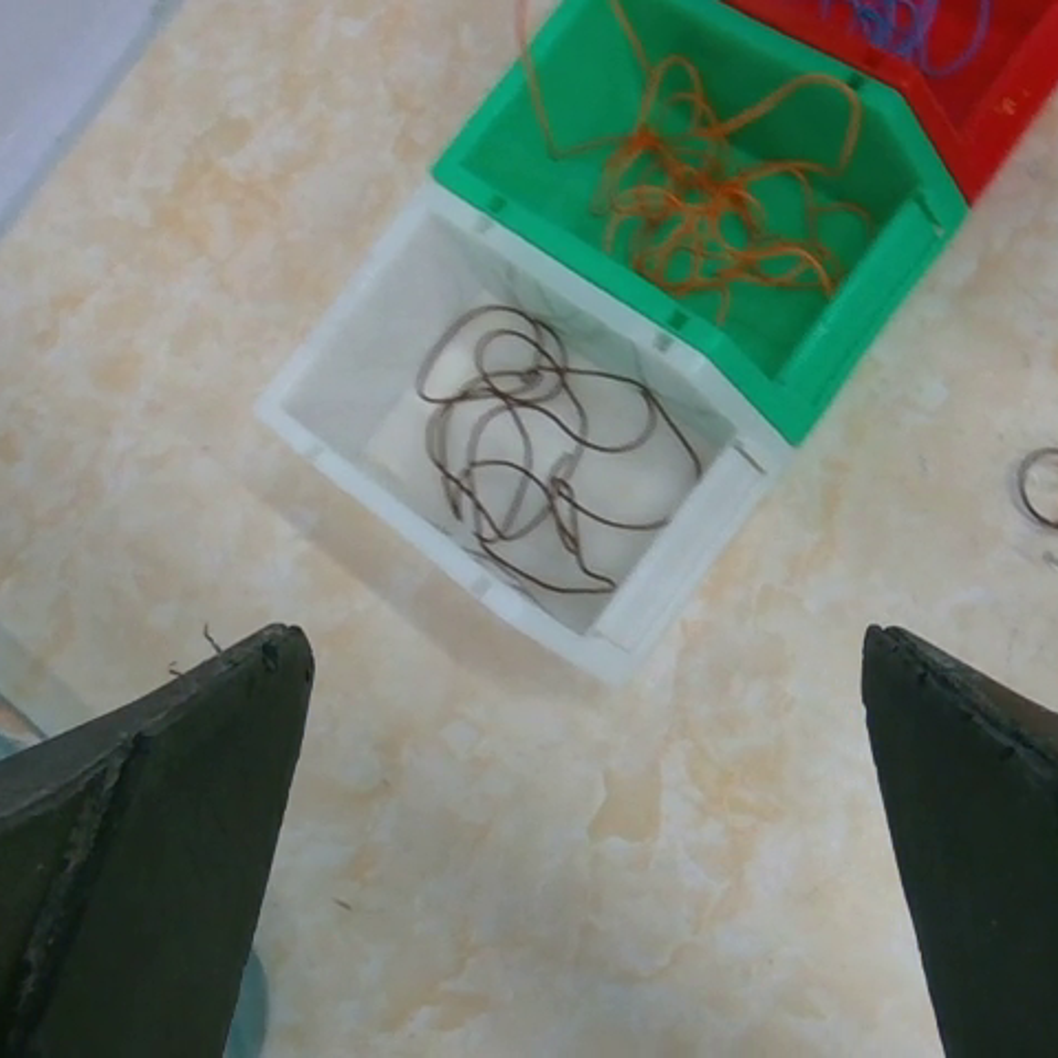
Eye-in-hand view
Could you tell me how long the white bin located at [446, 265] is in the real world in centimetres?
about 18.1 centimetres
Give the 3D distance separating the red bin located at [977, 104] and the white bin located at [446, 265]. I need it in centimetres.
about 22.5 centimetres
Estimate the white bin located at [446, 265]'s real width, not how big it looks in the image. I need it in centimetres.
about 11.9 centimetres
